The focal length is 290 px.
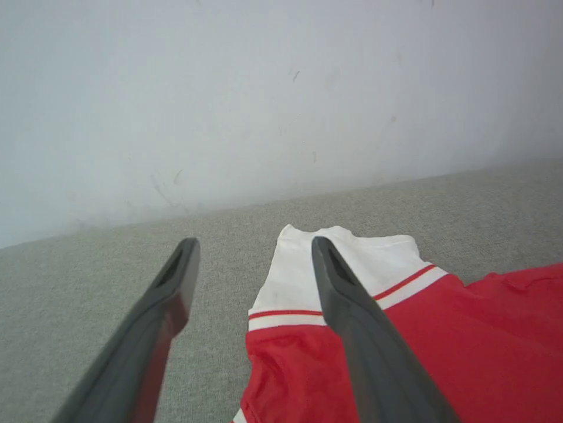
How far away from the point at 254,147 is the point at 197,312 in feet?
0.936

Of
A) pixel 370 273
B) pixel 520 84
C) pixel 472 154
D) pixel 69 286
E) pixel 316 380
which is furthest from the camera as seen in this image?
pixel 472 154

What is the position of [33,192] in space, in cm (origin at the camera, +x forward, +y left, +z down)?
(44.2, 41.0, -3.1)

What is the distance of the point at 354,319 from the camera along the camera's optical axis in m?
0.070

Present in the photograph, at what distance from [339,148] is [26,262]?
465mm

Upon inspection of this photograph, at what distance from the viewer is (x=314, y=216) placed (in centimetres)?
34.6

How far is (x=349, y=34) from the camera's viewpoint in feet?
1.220

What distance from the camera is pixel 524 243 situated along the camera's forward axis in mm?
277

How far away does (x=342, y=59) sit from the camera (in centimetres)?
39.1

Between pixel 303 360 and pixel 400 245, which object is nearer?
pixel 303 360

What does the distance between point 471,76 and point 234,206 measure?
433 mm

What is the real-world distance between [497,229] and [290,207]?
0.221 meters

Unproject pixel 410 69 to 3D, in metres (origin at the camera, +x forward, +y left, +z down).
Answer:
(0.416, -0.185, -0.205)

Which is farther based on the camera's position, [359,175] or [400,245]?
[359,175]

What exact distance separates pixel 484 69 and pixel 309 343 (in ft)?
1.580

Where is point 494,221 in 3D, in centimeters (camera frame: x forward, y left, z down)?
(30.7, -22.2, 1.0)

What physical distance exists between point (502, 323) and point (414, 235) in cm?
10.9

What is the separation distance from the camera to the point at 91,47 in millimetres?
330

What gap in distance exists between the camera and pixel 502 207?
1.070ft

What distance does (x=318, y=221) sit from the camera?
0.336 m

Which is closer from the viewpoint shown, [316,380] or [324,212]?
[316,380]

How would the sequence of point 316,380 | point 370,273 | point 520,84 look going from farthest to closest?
point 520,84
point 370,273
point 316,380

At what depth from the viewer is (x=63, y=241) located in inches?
14.35
